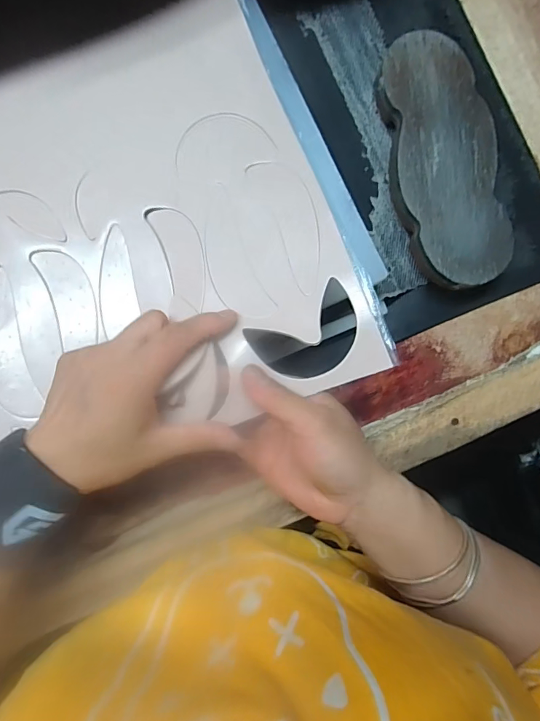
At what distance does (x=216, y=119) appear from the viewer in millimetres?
285

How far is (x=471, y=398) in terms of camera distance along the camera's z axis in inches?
12.64

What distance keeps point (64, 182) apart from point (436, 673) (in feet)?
1.128

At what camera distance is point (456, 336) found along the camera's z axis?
13.35 inches

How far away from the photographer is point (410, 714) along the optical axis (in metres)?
0.158

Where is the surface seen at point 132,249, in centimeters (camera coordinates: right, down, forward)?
(-9.2, -7.4, 27.8)

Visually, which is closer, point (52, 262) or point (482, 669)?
point (482, 669)

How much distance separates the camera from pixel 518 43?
35.9 centimetres

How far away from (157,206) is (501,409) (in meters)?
0.293

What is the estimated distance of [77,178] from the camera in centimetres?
28.2

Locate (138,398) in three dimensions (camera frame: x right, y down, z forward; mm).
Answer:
(-70, 20, 220)

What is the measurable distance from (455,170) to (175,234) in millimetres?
214

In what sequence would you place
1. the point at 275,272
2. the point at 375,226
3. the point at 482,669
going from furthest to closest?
the point at 375,226 → the point at 275,272 → the point at 482,669

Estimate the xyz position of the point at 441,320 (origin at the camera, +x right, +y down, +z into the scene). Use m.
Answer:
(0.139, -0.033, 0.337)

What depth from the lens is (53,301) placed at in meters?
0.274

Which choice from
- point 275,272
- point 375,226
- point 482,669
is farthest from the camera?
point 375,226

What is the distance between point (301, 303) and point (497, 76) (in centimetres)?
28.6

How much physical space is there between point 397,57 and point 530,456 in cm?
79.2

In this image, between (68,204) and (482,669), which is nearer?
(482,669)

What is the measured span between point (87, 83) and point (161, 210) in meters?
0.105

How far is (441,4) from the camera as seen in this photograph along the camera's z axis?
348 millimetres

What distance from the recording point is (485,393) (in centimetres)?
32.2

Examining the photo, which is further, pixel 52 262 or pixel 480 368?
pixel 480 368
